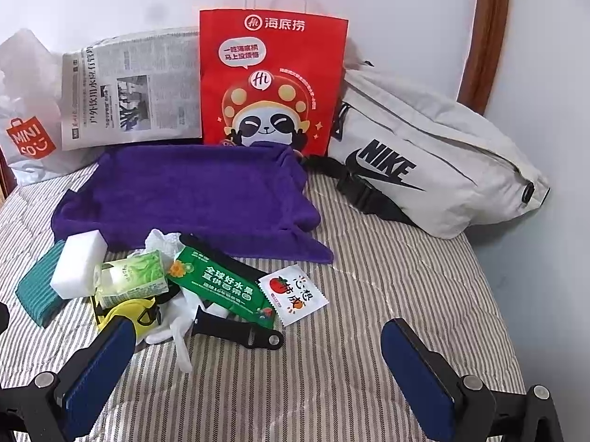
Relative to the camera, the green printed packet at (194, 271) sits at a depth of 303 mm.
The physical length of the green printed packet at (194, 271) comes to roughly 123 mm.
